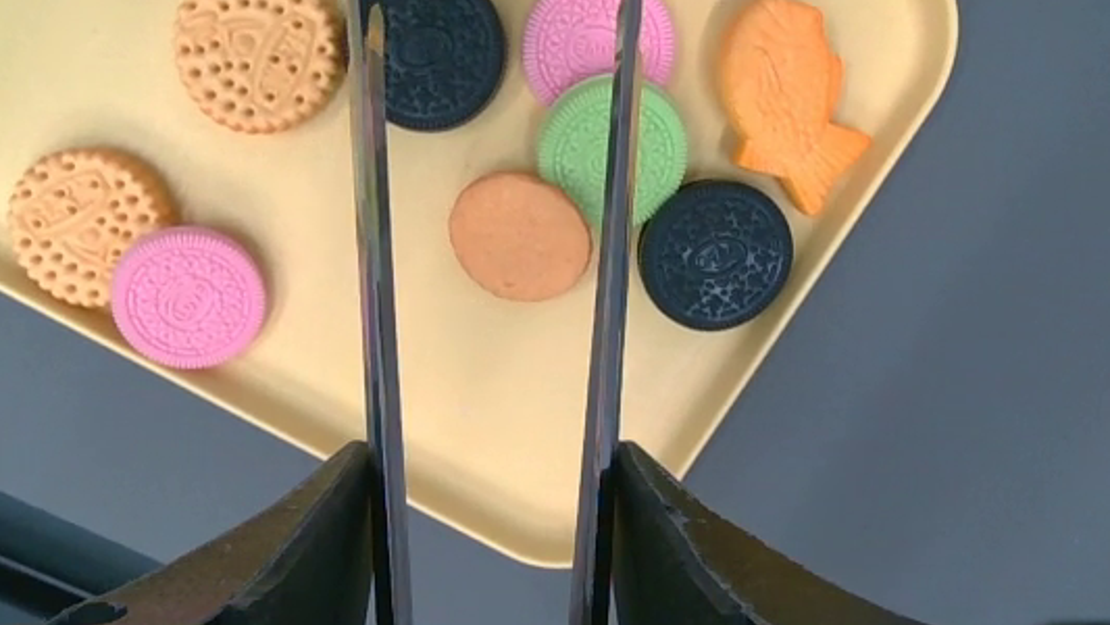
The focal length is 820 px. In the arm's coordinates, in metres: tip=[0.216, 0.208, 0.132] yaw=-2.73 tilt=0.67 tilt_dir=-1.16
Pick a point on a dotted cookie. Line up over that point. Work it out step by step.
Dotted cookie: at (84, 203)
Going straight down, the gripper lands at: (495, 334)
Error right in the image ≈ -0.123 m
Error up in the image ≈ 0.042 m
Image right, in the arm's axes = (cos(yaw), sin(yaw)) = (cos(-2.73), sin(-2.73)) = (-0.916, -0.400)
Image up, in the arm's axes = (-sin(yaw), cos(yaw)) = (0.400, -0.916)
Move = error right * image right + error up * image up = -0.123 * (-0.916, -0.400) + 0.042 * (0.400, -0.916) = (0.129, 0.011) m
Goal = tip + move = (0.216, 0.208) + (0.129, 0.011) = (0.345, 0.219) m
Distance to move = sqrt(0.129^2 + 0.011^2) = 0.129 m
Lined up before moving (within 0.02 m)? 0.129 >= 0.02, so no
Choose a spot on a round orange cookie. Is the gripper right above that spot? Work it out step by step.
Round orange cookie: at (259, 38)
Going straight down, the gripper lands at: (495, 334)
Error right in the image ≈ -0.068 m
Error up in the image ≈ 0.087 m
Image right, in the arm's axes = (cos(yaw), sin(yaw)) = (cos(-2.73), sin(-2.73)) = (-0.916, -0.400)
Image up, in the arm's axes = (-sin(yaw), cos(yaw)) = (0.400, -0.916)
Move = error right * image right + error up * image up = -0.068 * (-0.916, -0.400) + 0.087 * (0.400, -0.916) = (0.097, -0.052) m
Goal = tip + move = (0.216, 0.208) + (0.097, -0.052) = (0.313, 0.156) m
Distance to move = sqrt(0.097^2 + (-0.052)^2) = 0.110 m
Lined up (within 0.02 m)? 0.110 >= 0.02, so no
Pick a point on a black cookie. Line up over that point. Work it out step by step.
Black cookie: at (717, 246)
Going straight down, the gripper lands at: (495, 334)
Error right in the image ≈ 0.066 m
Error up in the image ≈ 0.030 m
Image right, in the arm's axes = (cos(yaw), sin(yaw)) = (cos(-2.73), sin(-2.73)) = (-0.916, -0.400)
Image up, in the arm's axes = (-sin(yaw), cos(yaw)) = (0.400, -0.916)
Move = error right * image right + error up * image up = 0.066 * (-0.916, -0.400) + 0.030 * (0.400, -0.916) = (-0.048, -0.054) m
Goal = tip + move = (0.216, 0.208) + (-0.048, -0.054) = (0.168, 0.154) m
Distance to move = sqrt((-0.048)^2 + (-0.054)^2) = 0.072 m
Lined up before moving (within 0.02 m)? 0.072 >= 0.02, so no
